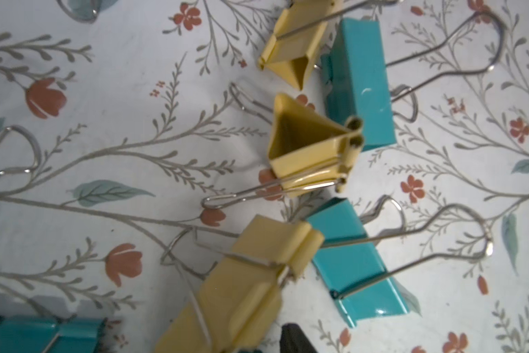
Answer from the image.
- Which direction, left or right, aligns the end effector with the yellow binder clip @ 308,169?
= right
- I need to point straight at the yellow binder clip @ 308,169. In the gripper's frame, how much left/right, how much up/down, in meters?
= right by 0.030 / up by 0.060
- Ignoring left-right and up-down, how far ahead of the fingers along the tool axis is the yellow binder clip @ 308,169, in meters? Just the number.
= 0.023
